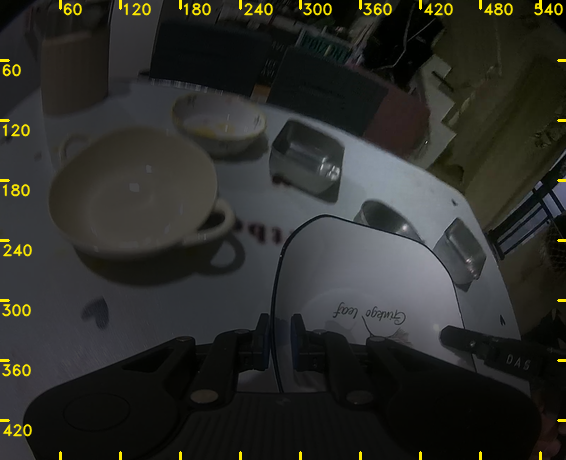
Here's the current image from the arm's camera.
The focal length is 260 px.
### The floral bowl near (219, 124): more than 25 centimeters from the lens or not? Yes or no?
Yes.

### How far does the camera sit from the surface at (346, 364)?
Roughly 7.8 centimeters.

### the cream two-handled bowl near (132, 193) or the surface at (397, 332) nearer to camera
The surface at (397, 332).

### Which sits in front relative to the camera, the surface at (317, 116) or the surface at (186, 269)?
The surface at (186, 269).

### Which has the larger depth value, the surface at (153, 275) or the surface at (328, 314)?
The surface at (153, 275).

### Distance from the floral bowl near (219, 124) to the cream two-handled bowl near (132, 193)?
Roughly 20.2 centimeters.

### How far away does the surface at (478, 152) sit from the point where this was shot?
Roughly 215.5 centimeters.

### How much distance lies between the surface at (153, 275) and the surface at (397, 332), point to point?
Roughly 23.1 centimeters.

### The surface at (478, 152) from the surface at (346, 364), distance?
Roughly 324.0 centimeters.

